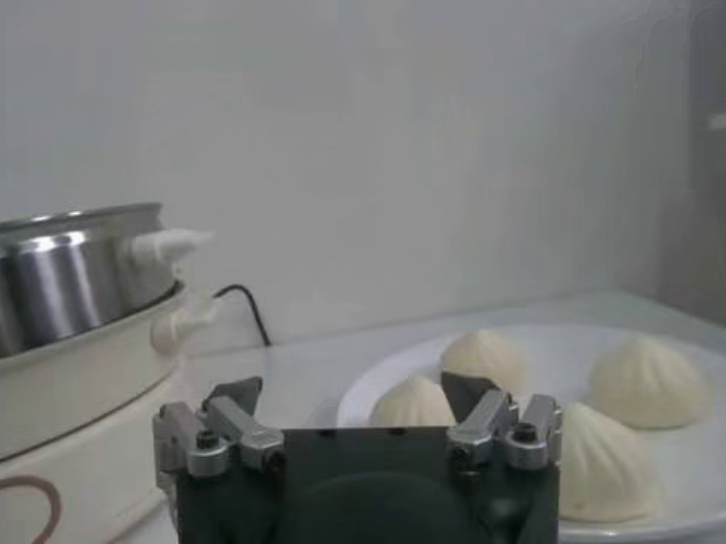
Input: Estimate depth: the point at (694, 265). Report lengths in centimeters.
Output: 71.6 cm
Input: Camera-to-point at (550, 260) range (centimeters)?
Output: 70.2 cm
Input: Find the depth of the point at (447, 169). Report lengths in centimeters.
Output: 66.8 cm
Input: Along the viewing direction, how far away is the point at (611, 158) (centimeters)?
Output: 68.0 cm
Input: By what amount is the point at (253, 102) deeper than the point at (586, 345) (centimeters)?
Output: 14.0 cm
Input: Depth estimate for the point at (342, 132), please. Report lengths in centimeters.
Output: 64.8 cm
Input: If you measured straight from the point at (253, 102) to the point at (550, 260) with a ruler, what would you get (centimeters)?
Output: 46.2 cm
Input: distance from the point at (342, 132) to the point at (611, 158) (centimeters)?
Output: 36.9 cm
